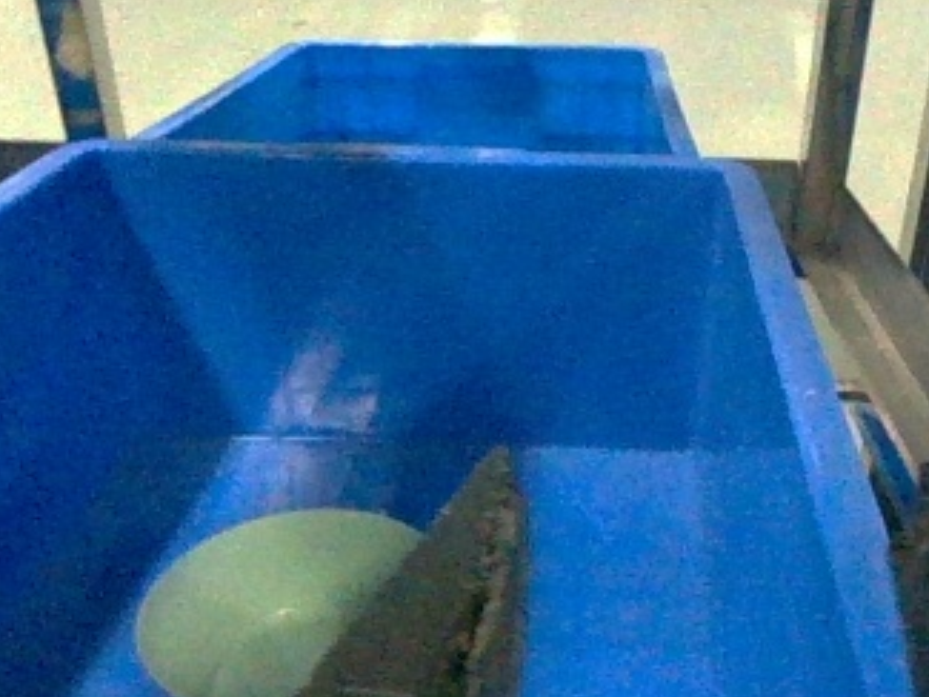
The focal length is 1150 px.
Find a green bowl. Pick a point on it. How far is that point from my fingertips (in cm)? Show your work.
Where the fingertips would meet: pixel (710, 486), depth ≈ 10.1 cm
Green bowl: pixel (258, 621), depth ≈ 48.4 cm
Forward = object depth - fingertip depth = 48.4 - 10.1 = 38.3 cm
Right of the fingertips ≈ -15.8 cm
Down from the fingertips ≈ 14.5 cm
Total distance = √(forward² + right² + down²) = √(38.3² + (-15.8)² + 14.5²) = 43.9 cm
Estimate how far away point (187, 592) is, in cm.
45.7
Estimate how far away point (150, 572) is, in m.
0.528
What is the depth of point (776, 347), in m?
0.401
